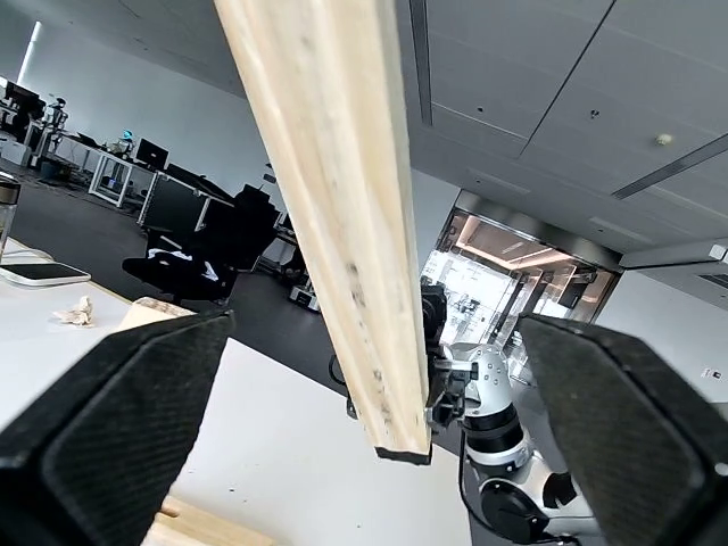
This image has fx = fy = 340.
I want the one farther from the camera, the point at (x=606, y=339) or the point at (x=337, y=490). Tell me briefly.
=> The point at (x=337, y=490) is farther.
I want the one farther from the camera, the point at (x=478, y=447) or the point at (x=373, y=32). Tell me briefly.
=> The point at (x=478, y=447) is farther.
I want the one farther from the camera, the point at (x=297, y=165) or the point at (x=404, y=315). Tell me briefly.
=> The point at (x=404, y=315) is farther.
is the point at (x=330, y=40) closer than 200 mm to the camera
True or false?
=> True
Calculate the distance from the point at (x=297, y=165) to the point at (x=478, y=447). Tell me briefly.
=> Around 412 mm.
